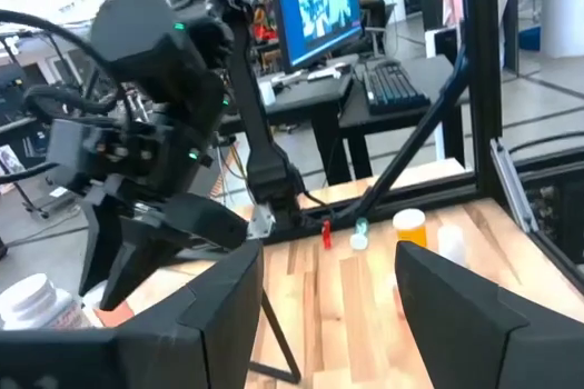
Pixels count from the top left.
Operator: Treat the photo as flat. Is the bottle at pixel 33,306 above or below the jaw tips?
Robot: below
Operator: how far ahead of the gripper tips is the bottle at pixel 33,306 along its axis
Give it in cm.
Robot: 14.1 centimetres
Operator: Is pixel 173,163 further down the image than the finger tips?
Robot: no
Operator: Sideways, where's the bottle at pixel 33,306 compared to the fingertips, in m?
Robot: 0.224 metres left
